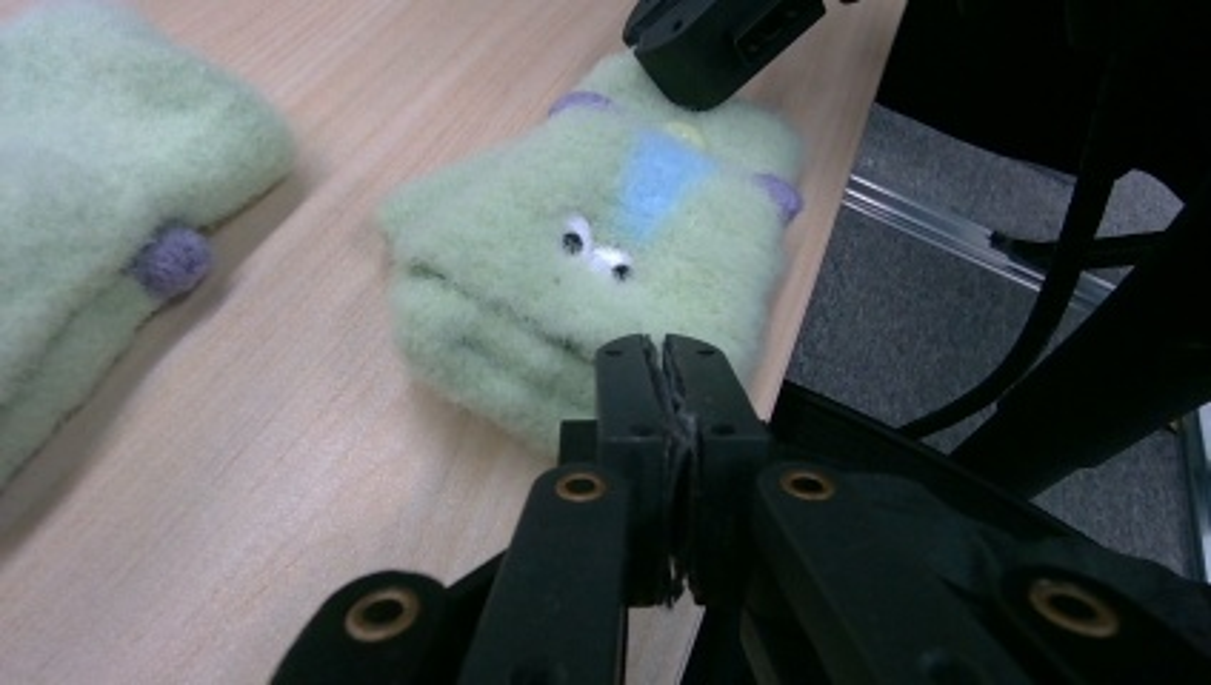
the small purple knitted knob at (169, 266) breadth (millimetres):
14
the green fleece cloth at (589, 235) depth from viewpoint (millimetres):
120
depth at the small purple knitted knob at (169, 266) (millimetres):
114
